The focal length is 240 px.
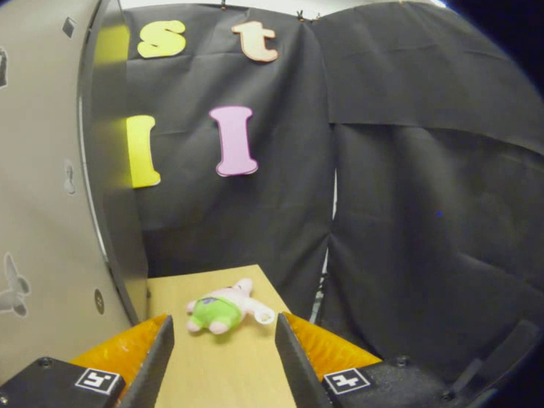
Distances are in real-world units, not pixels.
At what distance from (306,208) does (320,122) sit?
1.684 feet

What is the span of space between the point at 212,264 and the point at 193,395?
29.20 inches

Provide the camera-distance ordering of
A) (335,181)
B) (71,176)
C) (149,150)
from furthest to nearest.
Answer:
1. (335,181)
2. (149,150)
3. (71,176)

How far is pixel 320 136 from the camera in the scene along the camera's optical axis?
46.34 inches

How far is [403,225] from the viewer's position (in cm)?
92.0

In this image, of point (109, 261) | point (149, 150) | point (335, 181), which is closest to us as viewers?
point (109, 261)

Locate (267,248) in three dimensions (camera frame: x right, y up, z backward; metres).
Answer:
(-0.016, -0.250, -1.166)

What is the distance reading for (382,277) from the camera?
1.01 m

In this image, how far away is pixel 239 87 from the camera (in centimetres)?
103.0

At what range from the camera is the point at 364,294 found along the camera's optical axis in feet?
3.62

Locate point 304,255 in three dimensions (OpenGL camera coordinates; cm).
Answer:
(18.3, -30.6, -124.5)

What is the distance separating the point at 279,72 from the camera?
108.1 centimetres

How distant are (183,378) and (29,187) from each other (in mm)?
512

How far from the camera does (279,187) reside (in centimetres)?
115.7

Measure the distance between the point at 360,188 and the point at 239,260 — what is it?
70.0 centimetres

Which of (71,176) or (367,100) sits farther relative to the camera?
(367,100)

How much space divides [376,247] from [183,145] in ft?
3.31

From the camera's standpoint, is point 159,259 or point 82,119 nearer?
point 82,119

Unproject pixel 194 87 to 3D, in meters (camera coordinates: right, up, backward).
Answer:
(-0.320, 0.616, -0.931)

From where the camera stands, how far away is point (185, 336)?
19.97 inches

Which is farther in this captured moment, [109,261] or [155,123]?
[155,123]

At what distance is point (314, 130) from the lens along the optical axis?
1.17 metres

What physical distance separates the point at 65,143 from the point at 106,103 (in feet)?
0.72
